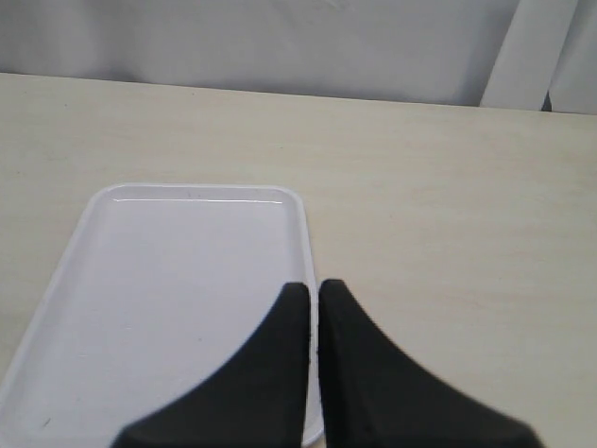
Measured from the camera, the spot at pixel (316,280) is 393 mm away.
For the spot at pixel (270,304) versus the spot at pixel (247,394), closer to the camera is the spot at pixel (247,394).
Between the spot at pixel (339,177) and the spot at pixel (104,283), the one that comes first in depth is the spot at pixel (104,283).
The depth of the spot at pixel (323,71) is 686 mm.
